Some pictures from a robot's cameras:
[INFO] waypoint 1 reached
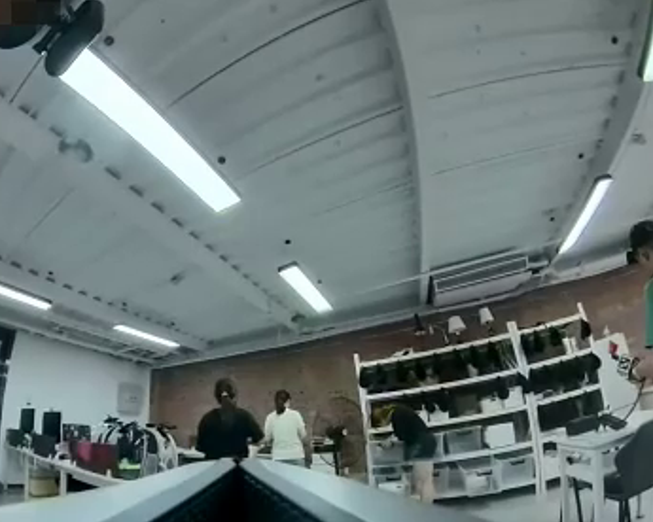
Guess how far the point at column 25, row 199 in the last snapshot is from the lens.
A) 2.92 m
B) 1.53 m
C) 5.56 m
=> B
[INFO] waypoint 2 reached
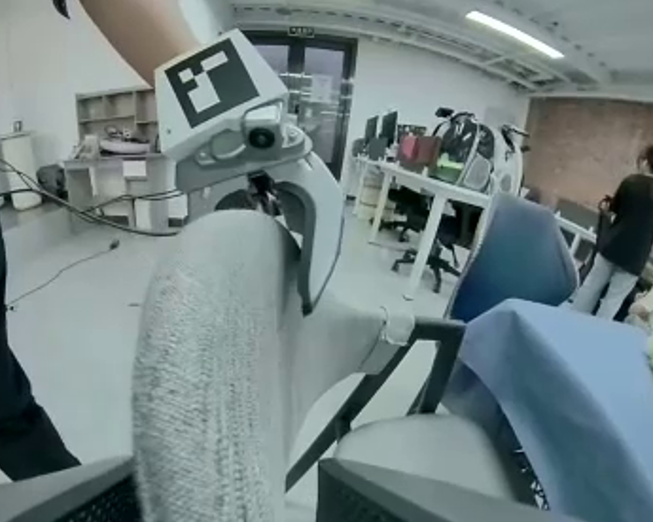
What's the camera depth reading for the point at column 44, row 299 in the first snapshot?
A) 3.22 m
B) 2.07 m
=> B
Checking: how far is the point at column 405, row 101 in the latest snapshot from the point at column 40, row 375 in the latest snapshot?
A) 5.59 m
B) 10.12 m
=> A
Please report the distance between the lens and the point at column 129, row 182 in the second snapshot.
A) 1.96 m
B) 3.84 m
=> A
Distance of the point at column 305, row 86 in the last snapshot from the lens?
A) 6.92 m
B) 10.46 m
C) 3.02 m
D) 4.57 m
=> D
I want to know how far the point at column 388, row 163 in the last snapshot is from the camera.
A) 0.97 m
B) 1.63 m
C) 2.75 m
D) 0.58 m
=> C
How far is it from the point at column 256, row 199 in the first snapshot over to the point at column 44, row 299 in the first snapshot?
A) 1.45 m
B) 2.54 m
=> B
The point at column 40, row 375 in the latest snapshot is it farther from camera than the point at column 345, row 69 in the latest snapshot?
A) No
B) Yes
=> A
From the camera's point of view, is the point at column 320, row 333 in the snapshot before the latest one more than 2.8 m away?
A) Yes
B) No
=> A
